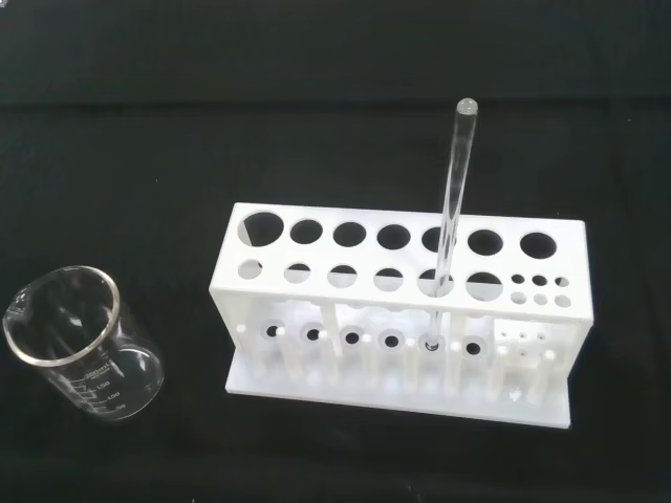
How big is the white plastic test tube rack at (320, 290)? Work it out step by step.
Real size ~ 22.5 cm
Opposite edges: (217, 305), (590, 325)
Apparent size = sqrt((590 - 217)**2 + (325 - 305)**2) = 374 px
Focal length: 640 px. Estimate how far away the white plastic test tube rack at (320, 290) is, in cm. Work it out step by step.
Depth = focal length * real size / apparent size = 640 * 22.5 / 374 = 38.5 cm
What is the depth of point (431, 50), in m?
0.650
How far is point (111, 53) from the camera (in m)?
0.687
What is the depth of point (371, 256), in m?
0.398
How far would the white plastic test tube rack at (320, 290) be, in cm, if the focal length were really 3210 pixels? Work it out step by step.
Depth = focal length * real size / apparent size = 3210 * 22.5 / 374 = 193.1 cm
